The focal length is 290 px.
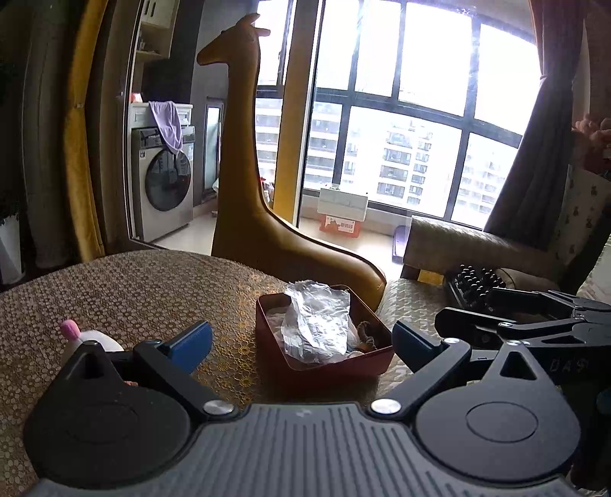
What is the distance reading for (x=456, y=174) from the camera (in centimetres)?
217.8

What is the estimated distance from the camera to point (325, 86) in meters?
2.223

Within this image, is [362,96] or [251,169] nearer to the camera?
[251,169]

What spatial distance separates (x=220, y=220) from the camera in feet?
3.181

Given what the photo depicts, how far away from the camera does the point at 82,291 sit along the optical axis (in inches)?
18.95

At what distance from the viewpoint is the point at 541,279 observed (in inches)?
24.76

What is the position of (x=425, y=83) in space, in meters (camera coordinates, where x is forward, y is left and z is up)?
(1.946, -1.038, 1.440)

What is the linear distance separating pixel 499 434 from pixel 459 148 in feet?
8.548

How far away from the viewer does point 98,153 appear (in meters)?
1.226

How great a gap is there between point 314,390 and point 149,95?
8.399 feet

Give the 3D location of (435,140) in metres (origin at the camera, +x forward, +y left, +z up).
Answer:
(2.128, -1.141, 0.978)

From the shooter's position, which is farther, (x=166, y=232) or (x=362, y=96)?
(x=362, y=96)

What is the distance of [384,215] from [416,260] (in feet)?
5.678

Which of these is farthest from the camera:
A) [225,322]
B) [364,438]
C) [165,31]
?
[165,31]

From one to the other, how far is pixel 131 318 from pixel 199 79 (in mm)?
2161

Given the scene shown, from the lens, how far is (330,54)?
208.1 centimetres

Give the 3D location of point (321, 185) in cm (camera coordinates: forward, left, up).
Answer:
(254.7, -17.3, 62.5)

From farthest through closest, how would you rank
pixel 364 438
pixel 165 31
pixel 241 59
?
pixel 165 31
pixel 241 59
pixel 364 438

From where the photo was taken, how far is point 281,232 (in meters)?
0.924

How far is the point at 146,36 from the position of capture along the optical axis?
153.4cm

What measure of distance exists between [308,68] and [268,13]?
2.054 meters

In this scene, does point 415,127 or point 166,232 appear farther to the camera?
point 415,127

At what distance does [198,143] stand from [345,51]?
151.5cm
